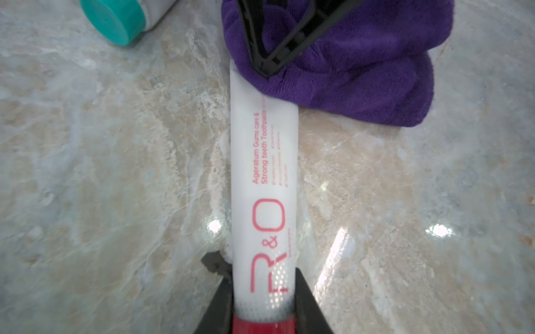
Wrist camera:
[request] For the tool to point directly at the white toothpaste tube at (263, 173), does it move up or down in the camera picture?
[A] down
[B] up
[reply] B
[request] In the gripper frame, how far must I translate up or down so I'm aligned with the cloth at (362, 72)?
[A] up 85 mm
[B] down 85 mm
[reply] A
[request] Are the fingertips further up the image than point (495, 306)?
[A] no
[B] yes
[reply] B
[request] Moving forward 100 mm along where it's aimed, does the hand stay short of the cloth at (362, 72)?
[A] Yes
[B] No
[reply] B
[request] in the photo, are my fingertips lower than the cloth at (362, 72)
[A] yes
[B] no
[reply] A
